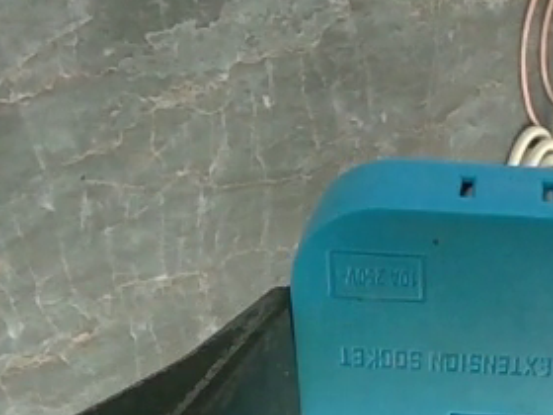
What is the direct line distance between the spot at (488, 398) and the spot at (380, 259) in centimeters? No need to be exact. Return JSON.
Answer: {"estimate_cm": 3}
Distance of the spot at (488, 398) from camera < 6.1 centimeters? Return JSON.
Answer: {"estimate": false}
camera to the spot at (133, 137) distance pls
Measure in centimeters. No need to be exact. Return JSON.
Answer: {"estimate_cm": 31}
